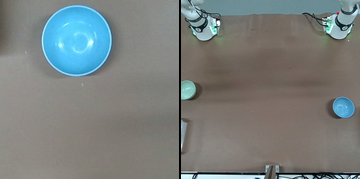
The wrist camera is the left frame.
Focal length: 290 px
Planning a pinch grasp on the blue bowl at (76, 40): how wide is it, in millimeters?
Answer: 139 millimeters
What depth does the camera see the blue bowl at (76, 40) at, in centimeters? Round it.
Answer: 58 centimeters
